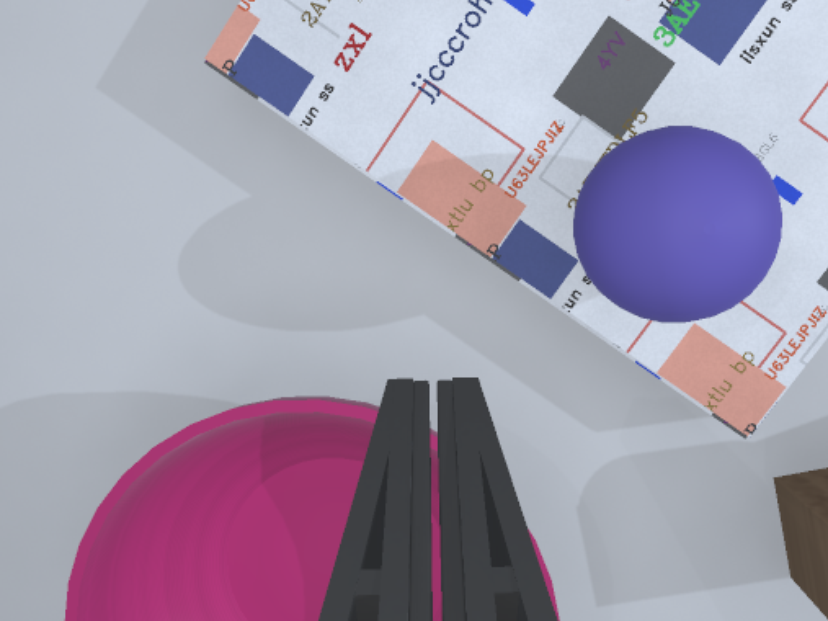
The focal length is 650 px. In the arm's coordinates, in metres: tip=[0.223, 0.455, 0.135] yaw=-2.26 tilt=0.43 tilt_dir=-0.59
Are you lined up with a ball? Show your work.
Ball: pixel (678, 224)
Where the gripper would land: (447, 305)
Offset right in the picture ≈ 0.045 m
Offset up in the picture ≈ 0.024 m
Picture right, in the arm's axes = (cos(yaw), sin(yaw)) = (cos(-2.26), sin(-2.26)) = (-0.636, -0.772)
Picture up, in the arm's axes = (-sin(yaw), cos(yaw)) = (0.772, -0.636)
Move = offset right · picture right + offset up · picture up = 0.045 · (-0.636, -0.772) + 0.024 · (0.772, -0.636) = (-0.010, -0.050) m
New position = tip + move = (0.223, 0.455) + (-0.010, -0.050) = (0.213, 0.405) m
Length of the move = √((-0.010)² + (-0.050)²) = 0.051 m
Lined up (within 0.02 m)? 0.051 ≥ 0.02, so no
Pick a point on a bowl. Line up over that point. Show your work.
Bowl: pixel (229, 540)
Where the gripper would land: (447, 305)
Offset right in the picture ≈ -0.066 m
Offset up in the picture ≈ -0.070 m
Picture right, in the arm's axes = (cos(yaw), sin(yaw)) = (cos(-2.26), sin(-2.26)) = (-0.636, -0.772)
Picture up, in the arm's axes = (-sin(yaw), cos(yaw)) = (0.772, -0.636)
Move = offset right · picture right + offset up · picture up = -0.066 · (-0.636, -0.772) + (-0.070) · (0.772, -0.636) = (-0.012, 0.095) m
New position = tip + move = (0.223, 0.455) + (-0.012, 0.095) = (0.211, 0.550) m
Length of the move = √((-0.012)² + 0.095²) = 0.096 m
Lined up before moving (within 0.02 m)? 0.096 ≥ 0.02, so no
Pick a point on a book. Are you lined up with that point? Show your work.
Book: pixel (605, 44)
Where the gripper would land: (447, 305)
Offset right in the picture ≈ 0.041 m
Offset up in the picture ≈ 0.067 m
Picture right, in the arm's axes = (cos(yaw), sin(yaw)) = (cos(-2.26), sin(-2.26)) = (-0.636, -0.772)
Picture up, in the arm's axes = (-sin(yaw), cos(yaw)) = (0.772, -0.636)
Move = offset right · picture right + offset up · picture up = 0.041 · (-0.636, -0.772) + 0.067 · (0.772, -0.636) = (0.026, -0.074) m
New position = tip + move = (0.223, 0.455) + (0.026, -0.074) = (0.249, 0.381) m
Length of the move = √(0.026² + (-0.074)²) = 0.078 m
Lined up (within 0.02 m)? 0.078 ≥ 0.02, so no
